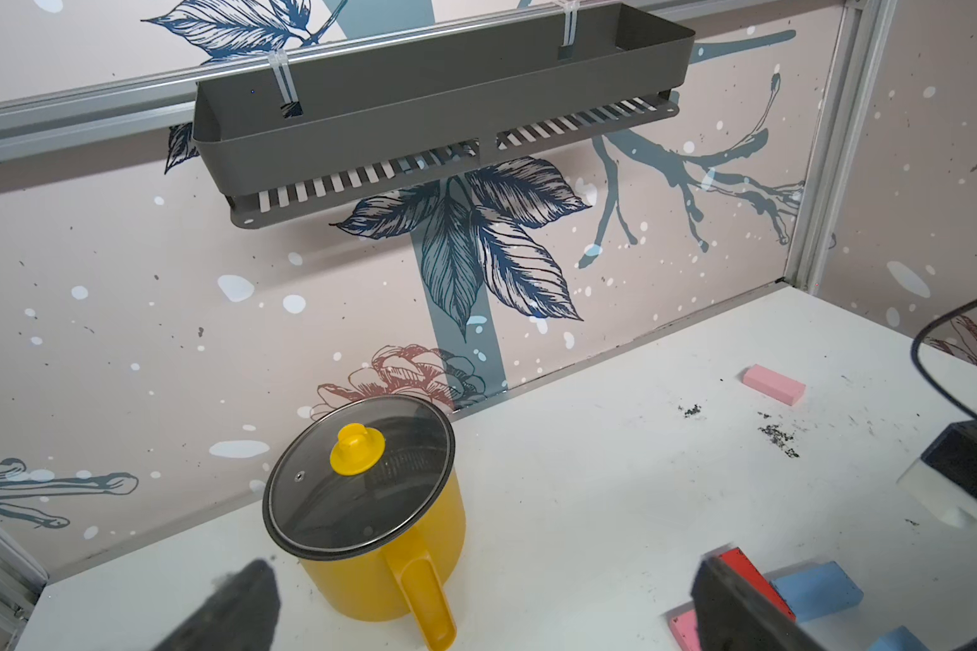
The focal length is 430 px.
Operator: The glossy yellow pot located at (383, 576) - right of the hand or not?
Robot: Nope.
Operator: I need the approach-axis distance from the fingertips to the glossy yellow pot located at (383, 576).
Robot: 16 centimetres.
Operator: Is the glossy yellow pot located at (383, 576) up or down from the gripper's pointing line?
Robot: Down.
